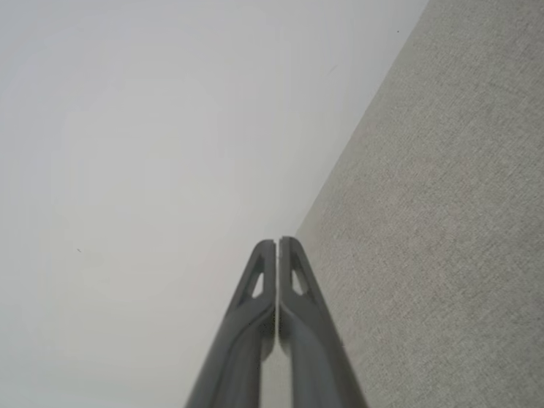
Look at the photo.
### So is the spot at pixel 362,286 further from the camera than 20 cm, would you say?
Yes

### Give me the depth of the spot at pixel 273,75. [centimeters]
About 57.0 cm

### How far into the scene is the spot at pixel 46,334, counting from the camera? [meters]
About 0.872 m

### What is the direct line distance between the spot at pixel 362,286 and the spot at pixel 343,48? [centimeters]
About 40.3 cm

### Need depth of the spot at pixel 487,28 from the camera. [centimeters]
About 24.8 cm

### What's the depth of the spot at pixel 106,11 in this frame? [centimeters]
About 50.4 cm

